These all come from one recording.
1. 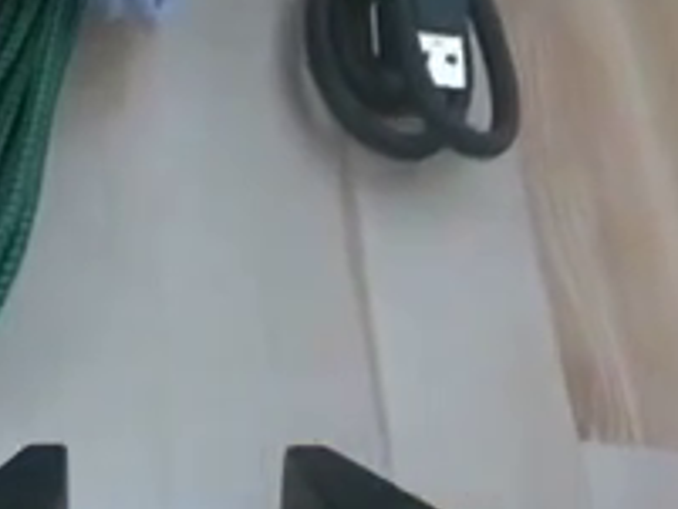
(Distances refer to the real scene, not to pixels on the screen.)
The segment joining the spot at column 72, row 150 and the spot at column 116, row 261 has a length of 0.9 in.
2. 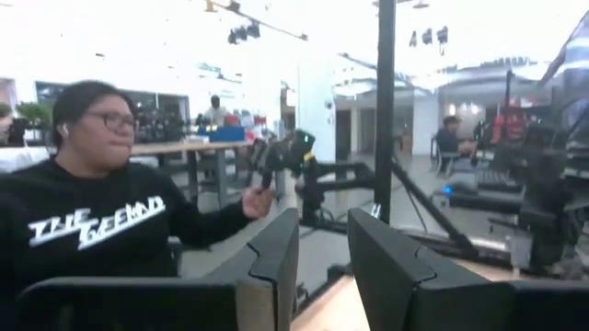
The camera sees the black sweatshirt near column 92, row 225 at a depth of 22.7 in.
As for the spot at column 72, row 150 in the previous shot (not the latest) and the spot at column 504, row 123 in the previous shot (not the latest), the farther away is the spot at column 504, row 123 in the previous shot (not the latest).
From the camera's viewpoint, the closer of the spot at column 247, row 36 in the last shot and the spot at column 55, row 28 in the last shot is the spot at column 55, row 28 in the last shot.
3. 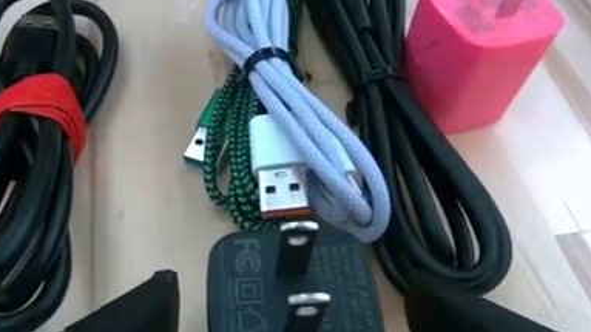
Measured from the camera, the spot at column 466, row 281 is 4.7 in away.
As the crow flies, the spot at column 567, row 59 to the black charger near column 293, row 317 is 6.9 in.
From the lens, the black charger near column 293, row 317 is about 3.1 in away.
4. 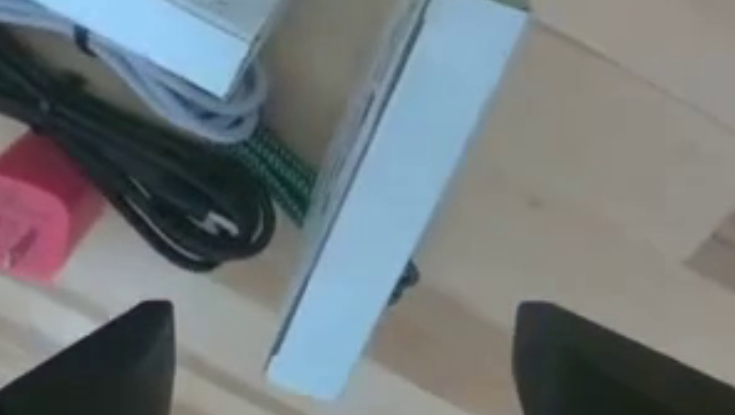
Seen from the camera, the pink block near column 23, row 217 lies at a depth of 9.4 in.
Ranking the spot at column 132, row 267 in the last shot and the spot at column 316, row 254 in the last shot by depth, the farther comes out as the spot at column 132, row 267 in the last shot.
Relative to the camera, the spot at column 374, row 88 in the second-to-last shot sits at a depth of 6.2 in.
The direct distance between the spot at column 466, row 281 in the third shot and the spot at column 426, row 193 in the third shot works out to 1.0 in.
